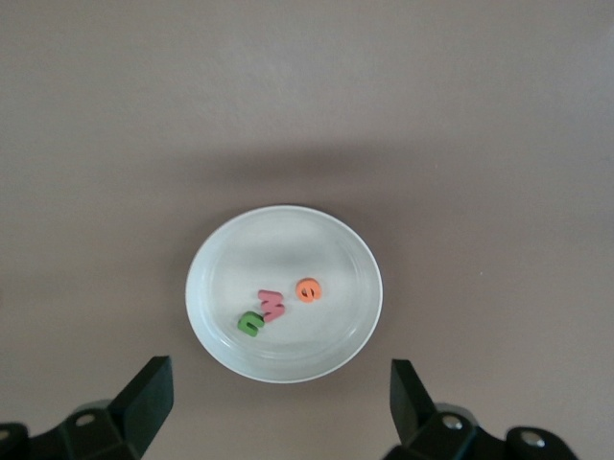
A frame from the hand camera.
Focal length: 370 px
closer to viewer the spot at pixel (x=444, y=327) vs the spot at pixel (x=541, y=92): spot at pixel (x=541, y=92)
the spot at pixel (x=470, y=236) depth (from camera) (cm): 39
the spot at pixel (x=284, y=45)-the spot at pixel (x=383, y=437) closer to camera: spot at pixel (x=284, y=45)
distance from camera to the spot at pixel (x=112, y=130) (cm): 34
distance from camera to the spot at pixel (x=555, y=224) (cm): 39
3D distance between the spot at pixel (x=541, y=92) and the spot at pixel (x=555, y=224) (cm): 14
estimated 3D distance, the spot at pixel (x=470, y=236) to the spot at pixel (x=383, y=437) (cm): 28
